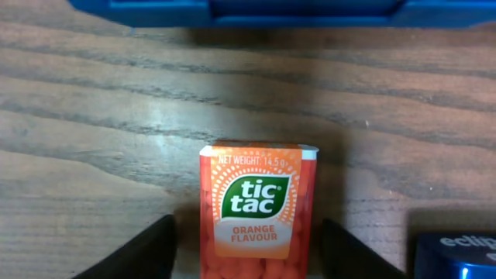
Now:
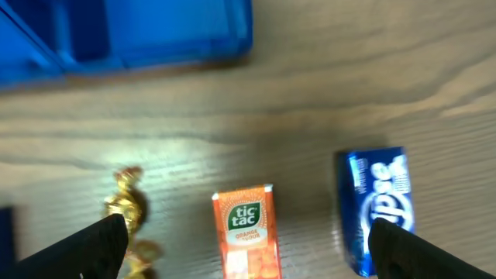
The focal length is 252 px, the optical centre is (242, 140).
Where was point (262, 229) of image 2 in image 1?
moved
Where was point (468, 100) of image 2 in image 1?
out of view
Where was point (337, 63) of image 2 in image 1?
out of view
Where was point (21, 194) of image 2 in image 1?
out of view
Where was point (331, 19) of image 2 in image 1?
out of view
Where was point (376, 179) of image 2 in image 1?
out of view
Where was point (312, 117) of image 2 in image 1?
out of view
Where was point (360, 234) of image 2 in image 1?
out of view
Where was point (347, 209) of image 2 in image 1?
out of view
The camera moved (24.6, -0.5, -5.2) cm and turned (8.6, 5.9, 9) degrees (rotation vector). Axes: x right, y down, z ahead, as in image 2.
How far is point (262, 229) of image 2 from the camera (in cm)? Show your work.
In image 1: it moved, so can't triangulate
Depth by eye ≈ 15.0 cm
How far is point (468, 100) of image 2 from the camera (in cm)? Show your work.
In image 1: out of view, so can't triangulate
Depth by eye ≈ 18.4 cm
